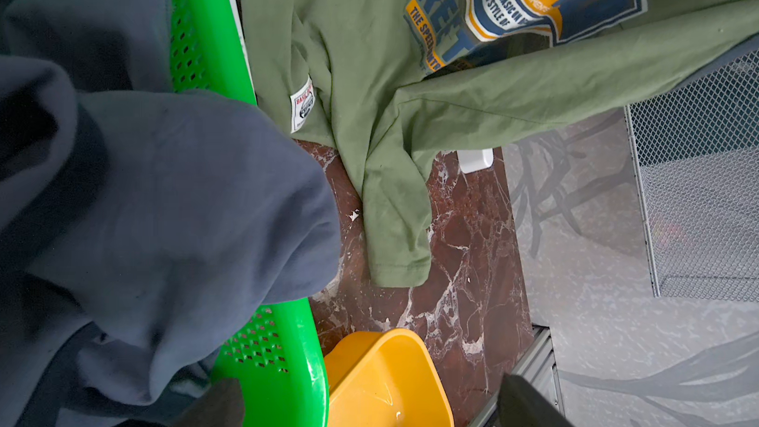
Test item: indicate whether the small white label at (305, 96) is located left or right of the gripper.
Left

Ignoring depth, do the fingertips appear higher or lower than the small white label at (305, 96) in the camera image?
Lower

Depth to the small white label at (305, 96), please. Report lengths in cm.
27.4 cm

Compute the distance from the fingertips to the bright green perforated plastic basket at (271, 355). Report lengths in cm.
11.8 cm

